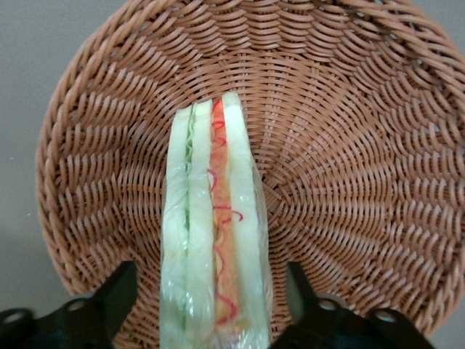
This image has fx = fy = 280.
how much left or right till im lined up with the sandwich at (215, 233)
right 0.3 cm

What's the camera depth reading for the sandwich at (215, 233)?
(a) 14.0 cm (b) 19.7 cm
a

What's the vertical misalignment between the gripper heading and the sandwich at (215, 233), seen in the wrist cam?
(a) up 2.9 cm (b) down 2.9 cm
a

